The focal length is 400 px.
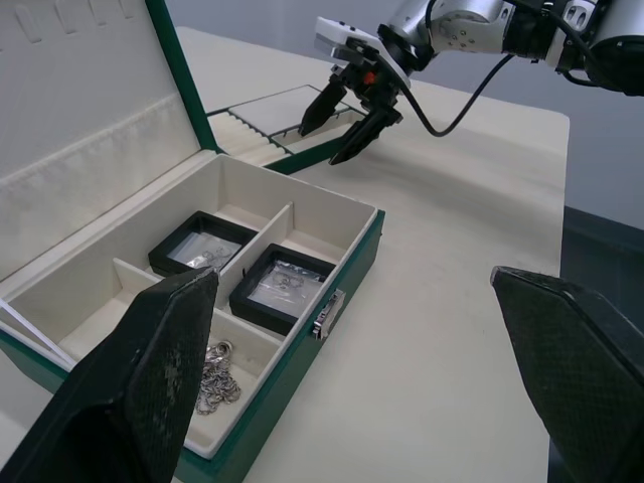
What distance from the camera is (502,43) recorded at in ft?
1.162

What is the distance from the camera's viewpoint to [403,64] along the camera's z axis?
0.400m

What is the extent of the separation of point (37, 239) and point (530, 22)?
1.373 feet

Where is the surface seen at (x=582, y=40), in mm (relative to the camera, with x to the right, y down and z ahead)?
(208, -159, 314)

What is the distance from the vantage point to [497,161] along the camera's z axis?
0.506 metres

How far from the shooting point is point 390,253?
37.2 centimetres

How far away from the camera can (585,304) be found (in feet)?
0.233

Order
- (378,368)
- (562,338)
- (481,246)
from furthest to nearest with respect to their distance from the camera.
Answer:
(481,246) → (378,368) → (562,338)

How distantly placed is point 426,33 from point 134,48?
26.9 cm

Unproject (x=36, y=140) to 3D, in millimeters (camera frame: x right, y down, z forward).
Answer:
(-187, -65, 257)

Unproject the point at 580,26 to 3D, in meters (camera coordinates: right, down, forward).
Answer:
(0.208, -0.171, 0.316)

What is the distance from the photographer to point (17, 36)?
241 mm

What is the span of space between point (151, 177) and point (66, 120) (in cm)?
7.7

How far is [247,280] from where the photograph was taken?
307mm

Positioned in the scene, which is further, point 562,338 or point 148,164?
point 148,164

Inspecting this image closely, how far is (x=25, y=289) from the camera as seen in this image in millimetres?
239

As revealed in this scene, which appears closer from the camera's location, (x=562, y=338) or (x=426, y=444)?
(x=562, y=338)

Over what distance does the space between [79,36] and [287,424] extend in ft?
0.976

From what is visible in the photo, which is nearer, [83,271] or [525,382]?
[525,382]

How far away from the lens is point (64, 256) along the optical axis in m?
0.264

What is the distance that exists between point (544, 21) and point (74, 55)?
0.366 m

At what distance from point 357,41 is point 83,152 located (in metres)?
0.254

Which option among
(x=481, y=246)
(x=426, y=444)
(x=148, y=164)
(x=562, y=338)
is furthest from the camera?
(x=481, y=246)
